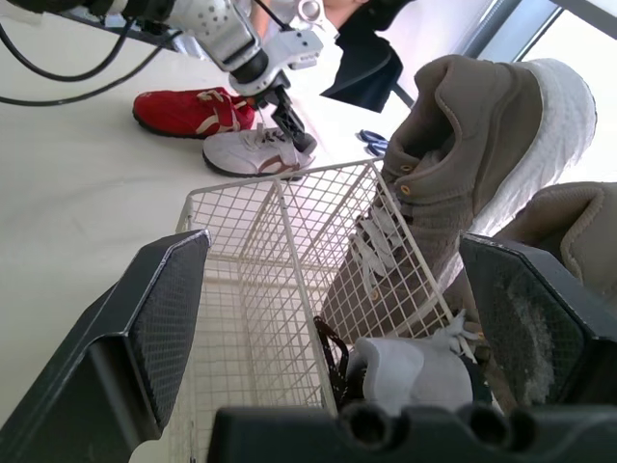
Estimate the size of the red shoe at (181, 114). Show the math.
Real size ≈ 15.7 cm
Edge pixels: (135, 117), (254, 110)
Apparent size = sqrt((254 - 135)^2 + (117 - 110)^2) = 119 px
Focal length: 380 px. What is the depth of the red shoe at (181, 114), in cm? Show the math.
Distance from the camera = focal length * real size / apparent size = 380 * 15.7 / 119 = 50.1 cm
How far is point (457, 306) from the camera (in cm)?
22.1
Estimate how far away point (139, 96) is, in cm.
48.0
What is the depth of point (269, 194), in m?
0.316
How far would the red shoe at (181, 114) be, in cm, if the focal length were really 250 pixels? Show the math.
Distance from the camera = focal length * real size / apparent size = 250 * 15.7 / 119 = 33.0 cm
